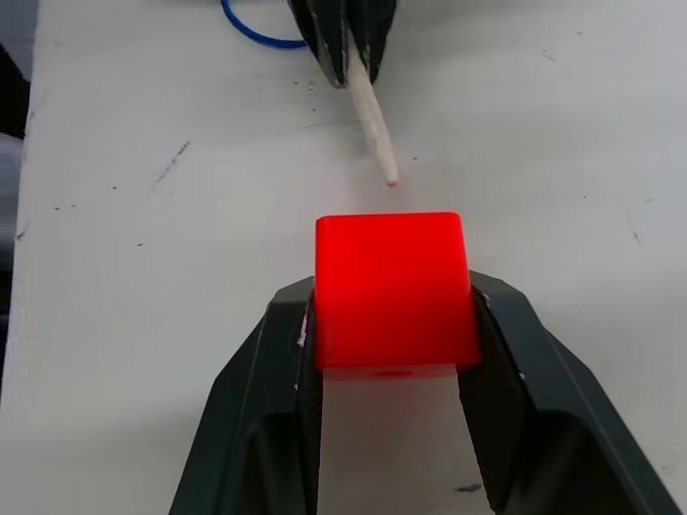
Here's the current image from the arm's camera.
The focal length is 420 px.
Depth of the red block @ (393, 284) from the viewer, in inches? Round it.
3
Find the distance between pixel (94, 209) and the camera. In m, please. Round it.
0.12
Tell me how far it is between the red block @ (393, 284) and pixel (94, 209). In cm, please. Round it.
9
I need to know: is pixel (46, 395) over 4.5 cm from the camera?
yes
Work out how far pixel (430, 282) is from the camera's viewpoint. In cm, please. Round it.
8
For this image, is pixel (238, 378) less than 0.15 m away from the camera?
yes
